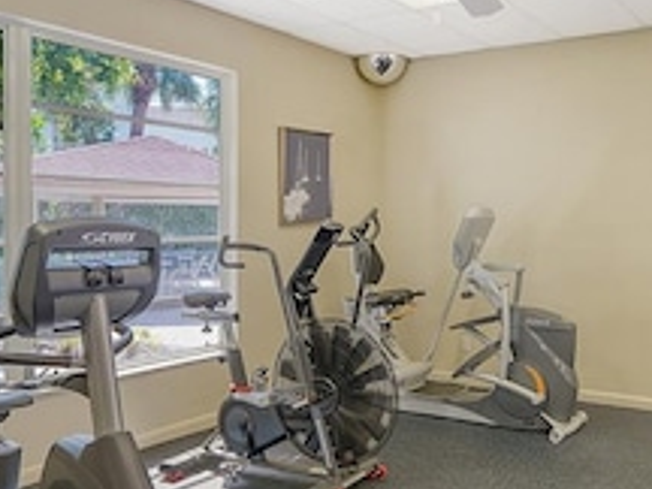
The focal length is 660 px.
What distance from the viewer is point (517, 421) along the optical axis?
4136mm

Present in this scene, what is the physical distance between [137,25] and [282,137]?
123cm

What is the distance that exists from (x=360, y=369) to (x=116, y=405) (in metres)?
1.41

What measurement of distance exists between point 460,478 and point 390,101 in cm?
345

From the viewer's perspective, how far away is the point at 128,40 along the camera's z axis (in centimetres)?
422

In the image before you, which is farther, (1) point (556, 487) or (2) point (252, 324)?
(2) point (252, 324)

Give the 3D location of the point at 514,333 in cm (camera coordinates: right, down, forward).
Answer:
(130, 59, 422)

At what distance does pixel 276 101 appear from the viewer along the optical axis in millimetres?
5023

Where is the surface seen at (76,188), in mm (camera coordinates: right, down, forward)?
(-1327, -326, 4159)

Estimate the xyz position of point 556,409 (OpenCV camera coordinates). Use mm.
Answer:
(1514, 1052, 3992)

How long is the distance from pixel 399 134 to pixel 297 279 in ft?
8.63

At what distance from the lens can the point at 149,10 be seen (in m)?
4.30

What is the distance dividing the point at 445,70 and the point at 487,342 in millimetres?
2315

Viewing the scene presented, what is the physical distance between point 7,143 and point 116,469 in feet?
7.41

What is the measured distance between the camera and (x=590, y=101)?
462cm

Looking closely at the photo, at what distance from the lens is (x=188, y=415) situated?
456 cm

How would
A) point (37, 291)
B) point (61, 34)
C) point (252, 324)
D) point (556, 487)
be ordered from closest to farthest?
point (37, 291) → point (556, 487) → point (61, 34) → point (252, 324)

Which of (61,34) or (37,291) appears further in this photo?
(61,34)

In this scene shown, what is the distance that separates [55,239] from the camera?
84.9 inches

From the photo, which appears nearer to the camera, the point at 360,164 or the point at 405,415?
the point at 405,415

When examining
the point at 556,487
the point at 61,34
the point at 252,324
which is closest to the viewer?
the point at 556,487

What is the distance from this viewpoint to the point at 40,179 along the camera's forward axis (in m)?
4.00

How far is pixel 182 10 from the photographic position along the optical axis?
4.44 meters
